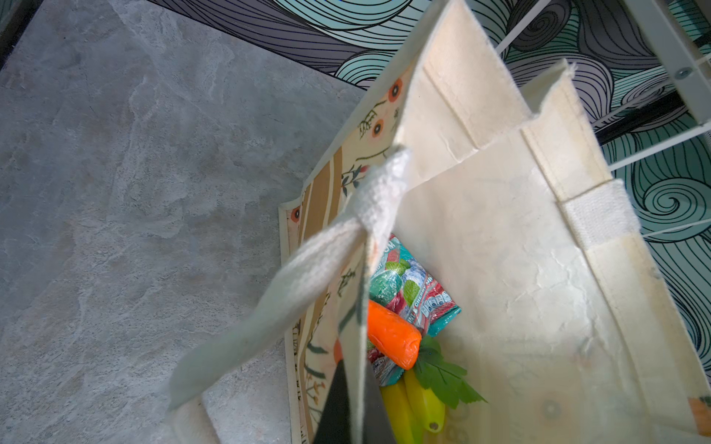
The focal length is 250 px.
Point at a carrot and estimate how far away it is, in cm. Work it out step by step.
Location: (393, 335)
Edges: (379, 350), (401, 318)
Apparent size = sqrt((401 - 379)^2 + (350 - 318)^2) = 39 px
Actual size: about 3.6 cm
Depth = focal length * actual size / apparent size = 250 * 3.6 / 39 = 23.1 cm
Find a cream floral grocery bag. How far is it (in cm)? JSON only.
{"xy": [566, 336], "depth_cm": 21.5}
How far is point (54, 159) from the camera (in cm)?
27.5
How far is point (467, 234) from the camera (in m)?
0.249
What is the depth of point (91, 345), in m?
0.242
